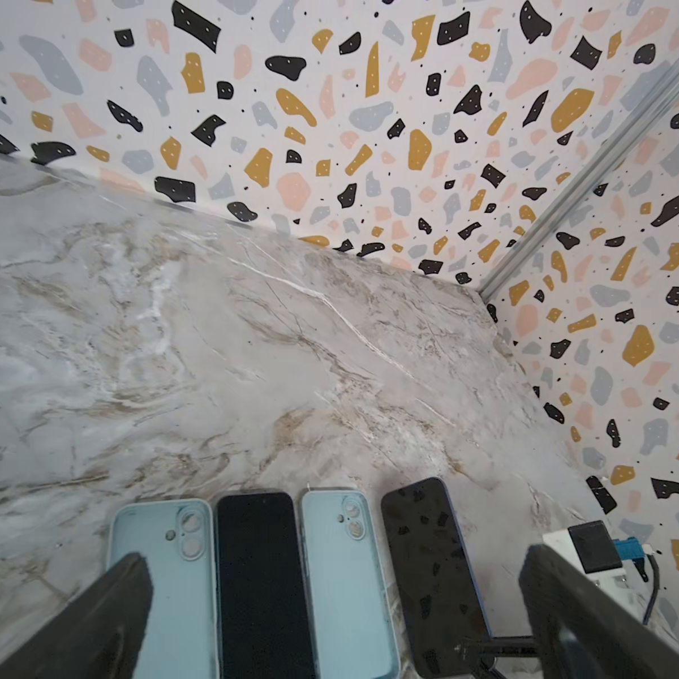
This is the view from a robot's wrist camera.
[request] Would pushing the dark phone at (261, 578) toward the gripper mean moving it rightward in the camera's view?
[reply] Yes.
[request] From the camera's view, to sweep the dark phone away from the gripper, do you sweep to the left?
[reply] Yes.
